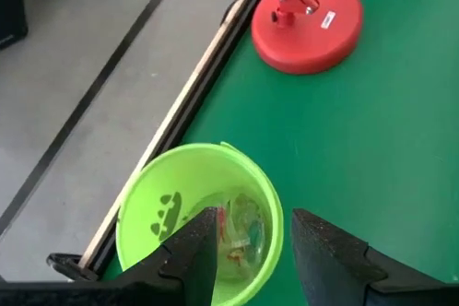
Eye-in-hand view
### Relative to the gripper, how far over to the left or right is the lime-green cup at (145, 207)? Reply in plain English.
Roughly 3.8 inches to the left.

### Along the approach axis only, how far from the fingertips to the lime-green cup at (145, 207)? Reply in plain English.
Looks like 7.0 inches.

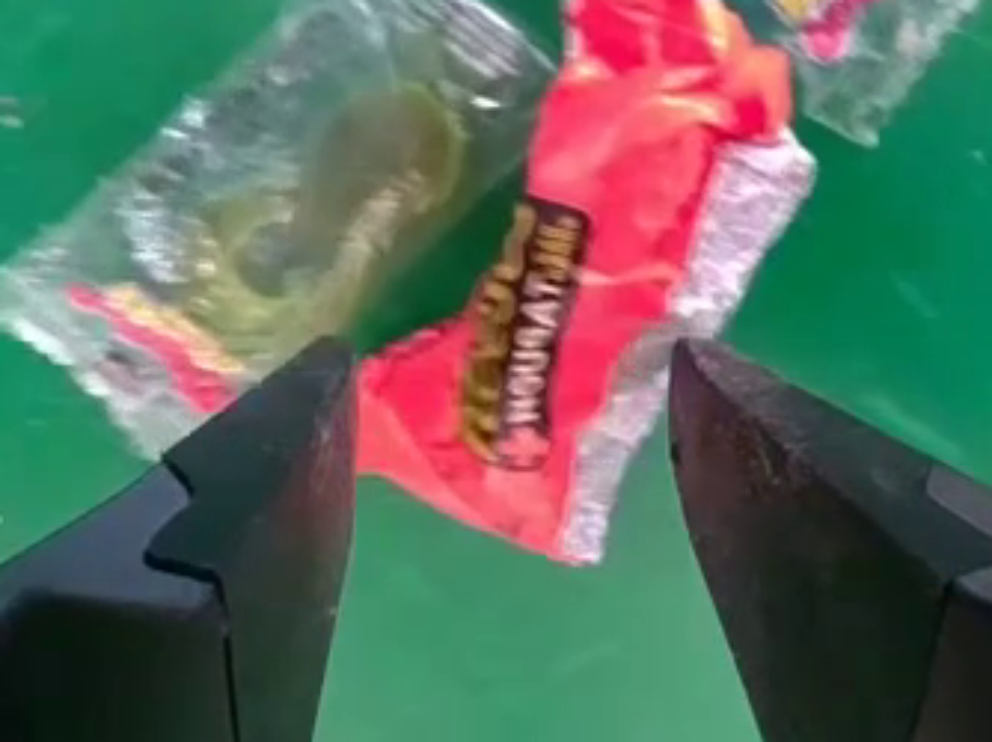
### Relative to the gripper, how far over to the left or right is the red-wrapped candy at (607, 218)? Reply in plain English.
Roughly 0.2 inches to the right.

